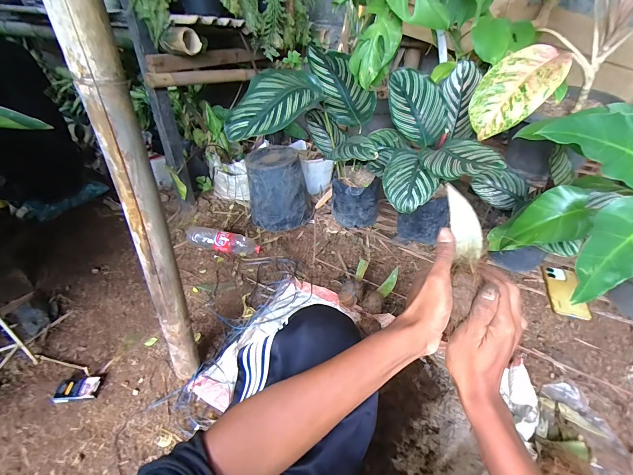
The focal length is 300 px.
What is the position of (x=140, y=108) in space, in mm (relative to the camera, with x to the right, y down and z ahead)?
(-1157, -844, 1974)

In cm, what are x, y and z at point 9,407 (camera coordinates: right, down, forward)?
(-77.3, 42.9, 75.7)

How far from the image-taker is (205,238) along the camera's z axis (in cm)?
137.1

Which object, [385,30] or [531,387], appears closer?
[385,30]

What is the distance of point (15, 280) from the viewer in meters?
1.015

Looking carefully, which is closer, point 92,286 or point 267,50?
point 92,286

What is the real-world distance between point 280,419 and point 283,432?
0.011m

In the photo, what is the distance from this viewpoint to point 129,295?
1.123 metres

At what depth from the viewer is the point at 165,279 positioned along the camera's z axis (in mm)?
628

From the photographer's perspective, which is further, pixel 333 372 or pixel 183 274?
pixel 183 274

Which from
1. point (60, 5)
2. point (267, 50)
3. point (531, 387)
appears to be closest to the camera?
point (60, 5)

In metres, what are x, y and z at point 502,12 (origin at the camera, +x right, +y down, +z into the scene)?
(0.662, -0.799, 1.071)

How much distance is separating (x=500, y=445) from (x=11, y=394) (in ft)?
3.660

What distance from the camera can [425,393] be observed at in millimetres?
848

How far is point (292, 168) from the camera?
52.89 inches

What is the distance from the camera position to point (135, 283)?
117.5 centimetres

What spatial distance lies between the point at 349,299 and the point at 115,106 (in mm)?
847

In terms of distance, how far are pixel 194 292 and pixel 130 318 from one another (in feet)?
0.706

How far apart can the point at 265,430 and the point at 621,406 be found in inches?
42.79

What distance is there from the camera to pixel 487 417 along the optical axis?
30.0cm

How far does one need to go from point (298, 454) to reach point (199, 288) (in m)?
0.955

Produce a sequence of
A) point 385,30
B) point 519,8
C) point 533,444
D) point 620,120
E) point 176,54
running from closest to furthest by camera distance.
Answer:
point 620,120 < point 385,30 < point 533,444 < point 519,8 < point 176,54

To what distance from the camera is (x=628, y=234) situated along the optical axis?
476 mm
